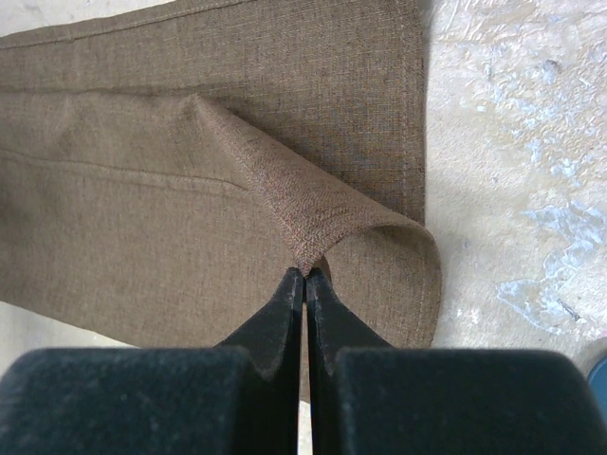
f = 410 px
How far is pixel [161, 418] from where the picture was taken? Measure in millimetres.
30

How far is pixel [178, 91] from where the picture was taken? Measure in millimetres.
250

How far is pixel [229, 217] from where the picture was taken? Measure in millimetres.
249

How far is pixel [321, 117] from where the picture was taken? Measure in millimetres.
212

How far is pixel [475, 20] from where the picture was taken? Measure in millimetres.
173

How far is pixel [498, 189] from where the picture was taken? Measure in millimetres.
181

